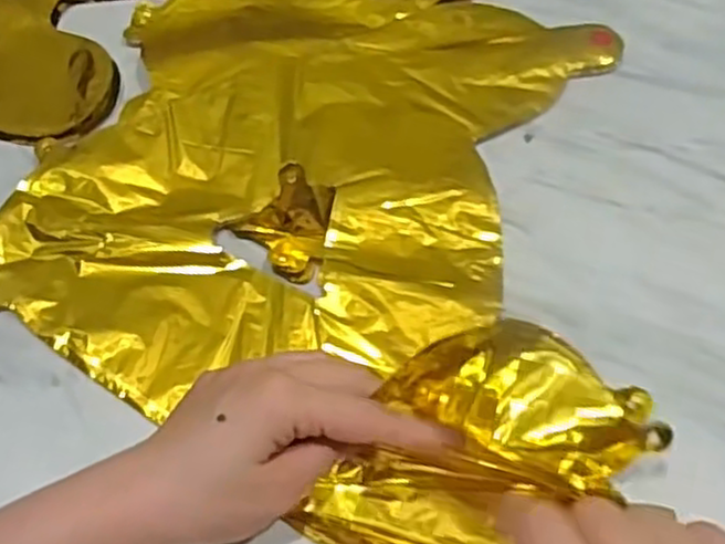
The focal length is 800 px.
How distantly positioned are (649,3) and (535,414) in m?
0.345

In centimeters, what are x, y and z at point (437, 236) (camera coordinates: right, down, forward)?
(3.9, -2.1, 46.6)

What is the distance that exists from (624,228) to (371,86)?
173mm

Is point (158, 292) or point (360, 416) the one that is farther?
point (158, 292)

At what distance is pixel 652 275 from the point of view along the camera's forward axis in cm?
46.9

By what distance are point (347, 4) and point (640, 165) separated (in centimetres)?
21.8

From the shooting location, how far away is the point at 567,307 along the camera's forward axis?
1.482 feet

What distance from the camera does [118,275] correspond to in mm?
435

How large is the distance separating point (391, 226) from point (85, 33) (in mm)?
265

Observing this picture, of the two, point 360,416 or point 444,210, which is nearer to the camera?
point 360,416

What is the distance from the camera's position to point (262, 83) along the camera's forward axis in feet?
1.678

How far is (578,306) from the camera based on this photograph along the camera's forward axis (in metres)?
0.453

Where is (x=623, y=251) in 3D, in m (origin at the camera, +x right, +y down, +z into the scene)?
(0.141, -0.012, 0.478)

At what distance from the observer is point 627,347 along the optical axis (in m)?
0.440

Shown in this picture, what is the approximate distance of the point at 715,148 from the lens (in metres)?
0.518

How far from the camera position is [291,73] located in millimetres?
520

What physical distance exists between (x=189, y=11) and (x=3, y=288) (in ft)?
0.785

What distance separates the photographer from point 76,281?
1.419 ft

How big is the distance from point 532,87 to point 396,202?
0.427ft

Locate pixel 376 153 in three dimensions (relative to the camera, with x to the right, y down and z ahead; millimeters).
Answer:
(6, -72, 491)
